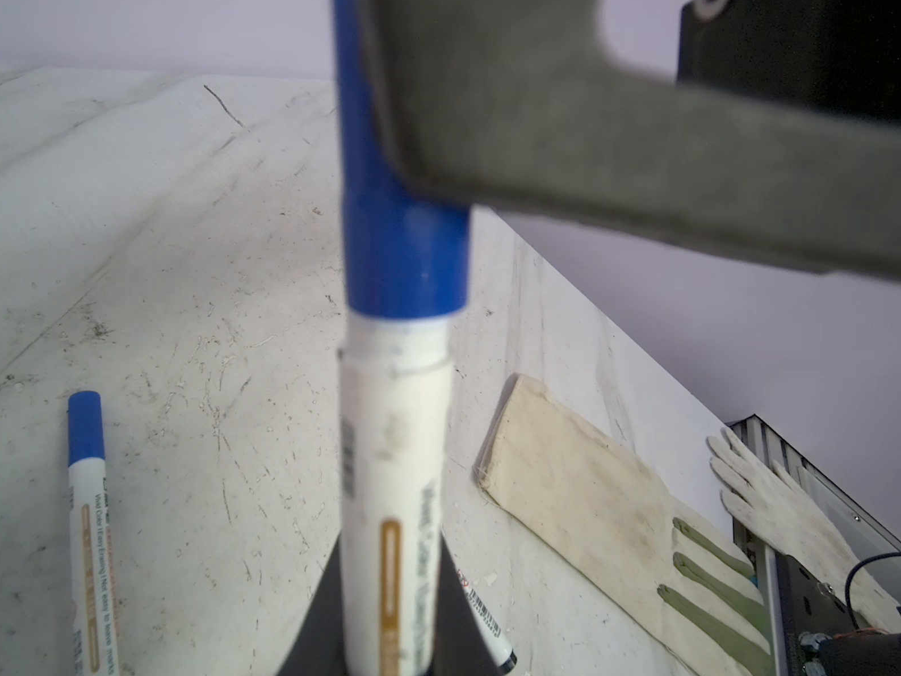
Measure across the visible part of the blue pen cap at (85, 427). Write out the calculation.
Actual span ≈ 3.2 cm
Opposite edges: (85, 391), (86, 458)
Span in pixels = √((86 − 85)² + (458 − 391)²) = 67 px
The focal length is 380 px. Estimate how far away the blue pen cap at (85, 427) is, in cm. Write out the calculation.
Depth = focal length × actual span ÷ span in pixels = 380 × 3.2 ÷ 67 = 18.1 cm
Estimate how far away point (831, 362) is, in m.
0.459
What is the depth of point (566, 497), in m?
0.297
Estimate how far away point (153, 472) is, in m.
0.197
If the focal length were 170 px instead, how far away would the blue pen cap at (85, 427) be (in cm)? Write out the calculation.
Depth = focal length × actual span ÷ span in pixels = 170 × 3.2 ÷ 67 = 8.1 cm
